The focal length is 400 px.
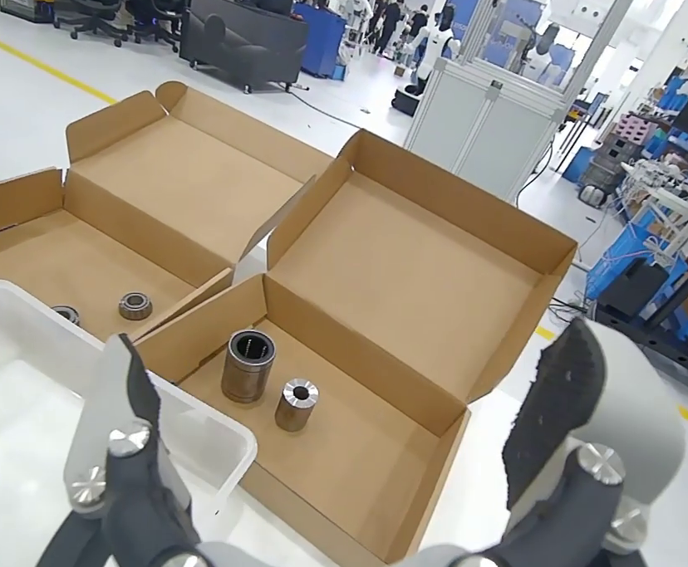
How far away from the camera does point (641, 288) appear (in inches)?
72.73

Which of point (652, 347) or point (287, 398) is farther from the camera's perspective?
point (652, 347)

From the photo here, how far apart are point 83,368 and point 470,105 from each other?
108.70 inches

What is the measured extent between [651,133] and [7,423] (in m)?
5.10

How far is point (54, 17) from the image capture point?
9.925ft

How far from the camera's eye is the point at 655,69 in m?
3.85

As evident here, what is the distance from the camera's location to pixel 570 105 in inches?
96.76

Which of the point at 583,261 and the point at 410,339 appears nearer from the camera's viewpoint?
the point at 410,339

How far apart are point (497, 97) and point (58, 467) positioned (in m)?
2.83

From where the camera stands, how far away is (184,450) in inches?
14.43

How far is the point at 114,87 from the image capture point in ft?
8.21

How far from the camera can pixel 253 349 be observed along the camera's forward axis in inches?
17.35

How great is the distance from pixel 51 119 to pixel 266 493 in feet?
7.69

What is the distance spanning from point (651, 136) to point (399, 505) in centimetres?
483.8

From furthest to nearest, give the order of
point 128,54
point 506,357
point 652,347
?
1. point 128,54
2. point 652,347
3. point 506,357

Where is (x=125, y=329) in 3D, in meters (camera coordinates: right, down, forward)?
(-0.263, 0.055, 0.468)

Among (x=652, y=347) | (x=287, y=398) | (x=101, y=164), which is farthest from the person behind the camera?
(x=652, y=347)

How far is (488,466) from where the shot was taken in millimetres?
479

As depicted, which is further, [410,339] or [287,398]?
[410,339]

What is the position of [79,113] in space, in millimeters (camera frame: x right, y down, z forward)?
(-1392, -891, 2092)

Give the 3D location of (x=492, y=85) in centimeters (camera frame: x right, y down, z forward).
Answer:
(90.6, -123.1, 249.3)

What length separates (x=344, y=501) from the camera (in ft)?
1.27

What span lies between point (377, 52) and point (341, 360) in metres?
6.38
